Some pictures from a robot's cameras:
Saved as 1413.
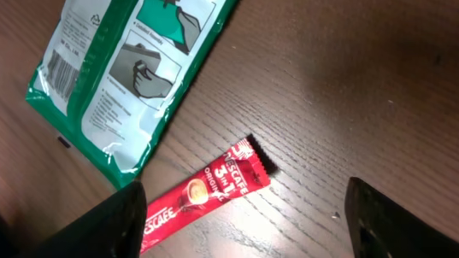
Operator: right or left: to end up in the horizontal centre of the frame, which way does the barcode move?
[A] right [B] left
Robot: A
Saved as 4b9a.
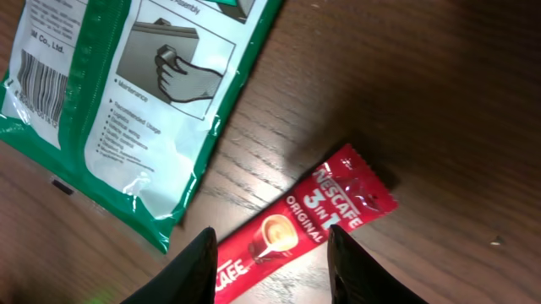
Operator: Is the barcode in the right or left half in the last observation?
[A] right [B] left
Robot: B
